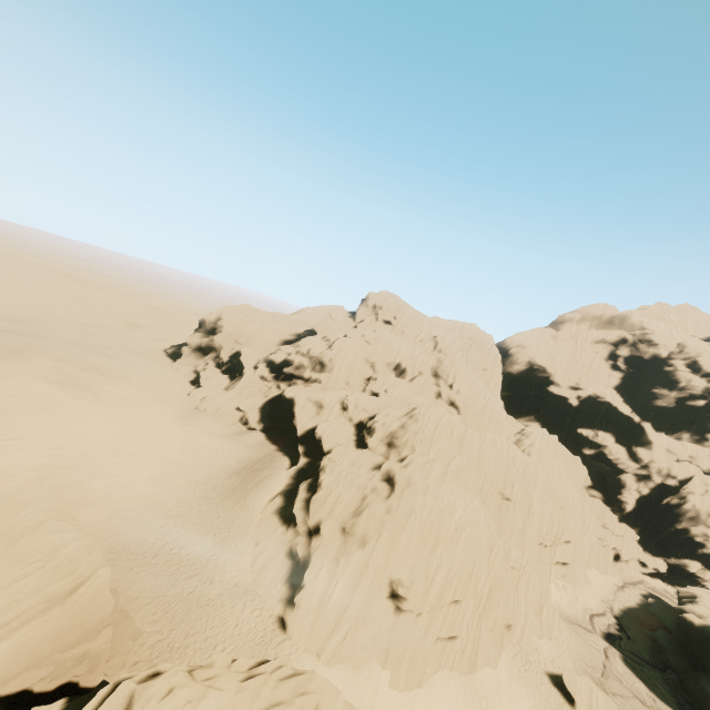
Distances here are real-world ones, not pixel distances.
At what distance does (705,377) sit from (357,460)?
5819 centimetres

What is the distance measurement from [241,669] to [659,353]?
76.3 meters

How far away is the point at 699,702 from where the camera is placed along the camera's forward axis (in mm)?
31188

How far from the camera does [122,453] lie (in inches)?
1249

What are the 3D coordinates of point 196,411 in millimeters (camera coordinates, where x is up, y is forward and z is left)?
(-7876, 49906, 22224)

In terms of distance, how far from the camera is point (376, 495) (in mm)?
29000

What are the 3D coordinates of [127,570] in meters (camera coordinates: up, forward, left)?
(-13.69, 22.52, 14.46)

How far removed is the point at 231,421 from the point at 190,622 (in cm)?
3069

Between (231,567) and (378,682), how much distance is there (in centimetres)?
1190

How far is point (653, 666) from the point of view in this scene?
34.3 metres

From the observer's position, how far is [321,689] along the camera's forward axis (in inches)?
386

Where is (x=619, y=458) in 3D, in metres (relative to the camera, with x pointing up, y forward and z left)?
(-16.42, 56.19, -41.88)

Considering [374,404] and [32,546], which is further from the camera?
[374,404]

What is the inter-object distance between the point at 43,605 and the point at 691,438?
7635 cm

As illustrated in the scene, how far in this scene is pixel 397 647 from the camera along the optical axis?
75.3 feet

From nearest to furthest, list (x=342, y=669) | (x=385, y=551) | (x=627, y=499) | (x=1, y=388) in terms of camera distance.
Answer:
(x=342, y=669) → (x=385, y=551) → (x=1, y=388) → (x=627, y=499)

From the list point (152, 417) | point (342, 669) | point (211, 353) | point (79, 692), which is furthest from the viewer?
point (211, 353)

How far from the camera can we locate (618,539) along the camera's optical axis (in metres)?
52.4

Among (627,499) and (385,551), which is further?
(627,499)

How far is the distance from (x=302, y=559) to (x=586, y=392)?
193 ft

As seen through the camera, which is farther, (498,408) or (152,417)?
(498,408)

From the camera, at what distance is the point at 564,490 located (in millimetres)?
45875

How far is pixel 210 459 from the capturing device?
38469 millimetres
